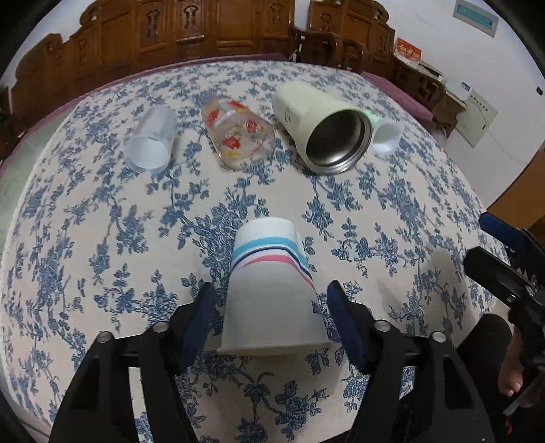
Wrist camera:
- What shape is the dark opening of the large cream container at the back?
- Round, like a circle
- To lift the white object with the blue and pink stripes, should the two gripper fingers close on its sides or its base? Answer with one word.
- sides
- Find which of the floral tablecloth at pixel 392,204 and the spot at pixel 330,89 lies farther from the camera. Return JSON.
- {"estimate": "spot at pixel 330,89"}
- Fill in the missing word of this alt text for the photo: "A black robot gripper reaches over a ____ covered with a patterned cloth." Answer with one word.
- table
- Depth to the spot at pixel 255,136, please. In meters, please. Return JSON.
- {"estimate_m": 0.250}
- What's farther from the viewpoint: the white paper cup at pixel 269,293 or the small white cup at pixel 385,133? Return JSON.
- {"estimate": "small white cup"}
